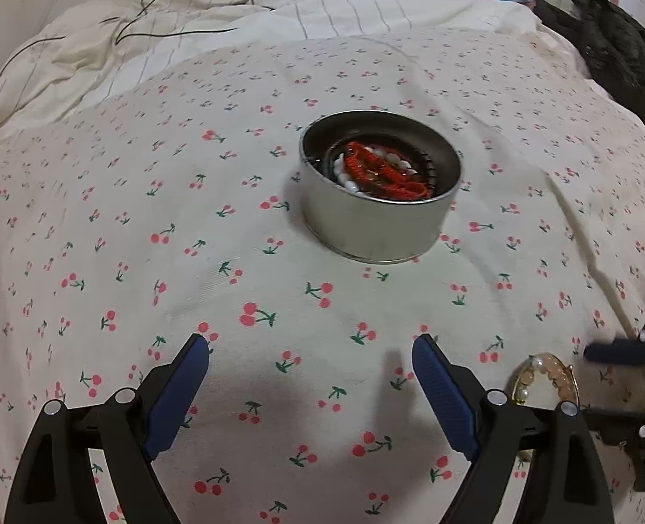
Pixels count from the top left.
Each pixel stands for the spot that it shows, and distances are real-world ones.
The Euclidean distance from the spot at column 493, row 254 to the spot at column 155, row 42 measures 666 mm.
Along the camera's viewing axis, the spot at column 155, row 42 is 383 mm out.
The spot at column 515, row 227 has a depth from the camera of 167 mm.
